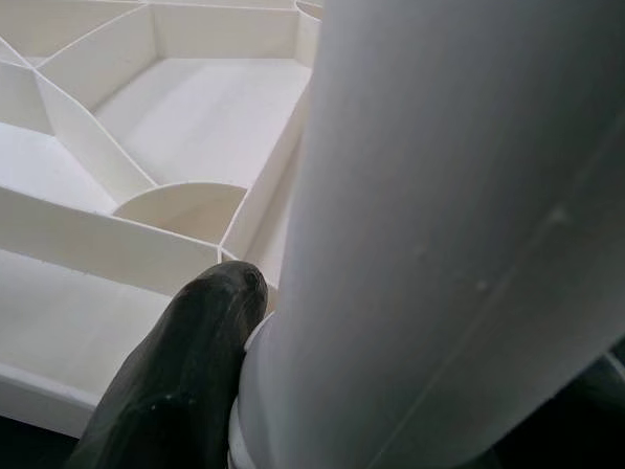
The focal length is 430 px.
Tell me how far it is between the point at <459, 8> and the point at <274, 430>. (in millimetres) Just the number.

57

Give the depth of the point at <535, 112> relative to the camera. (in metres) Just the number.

0.039

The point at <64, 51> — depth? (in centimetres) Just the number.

21.6

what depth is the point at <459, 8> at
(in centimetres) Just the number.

3.6

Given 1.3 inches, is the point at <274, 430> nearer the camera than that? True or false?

false

